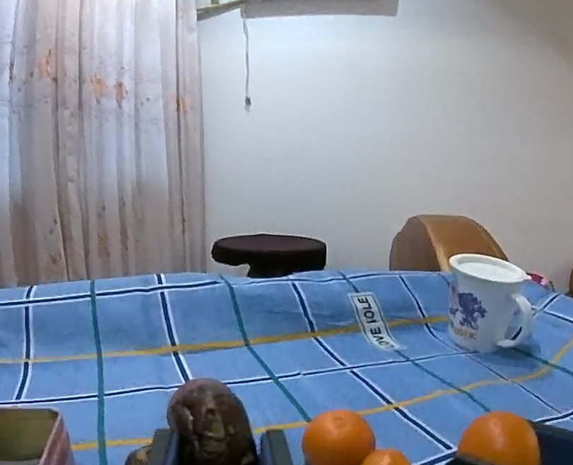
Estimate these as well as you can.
**Question:** Estimate depth: the point at x=55, y=231.
**Answer:** 4.4 ft.

**Question:** Report the depth value at the point at x=380, y=106.
**Answer:** 8.4 ft.

**Question:** How much distance separates the camera from the point at x=511, y=258?
**Answer:** 8.4 ft.

**Question:** Find the distance between the point at x=309, y=98 and the camera.
**Answer:** 8.6 ft.

**Question:** Which is the more distant of the point at x=128, y=247 and the point at x=456, y=330?
**Answer:** The point at x=128, y=247.

**Question:** How much is the distance from the point at x=55, y=231 to the point at x=456, y=330?
**Answer:** 4.3 ft.

**Question:** How far would I have to move to get from the point at x=128, y=247 to the point at x=511, y=258 in a straight line?
**Answer:** 7.5 ft.

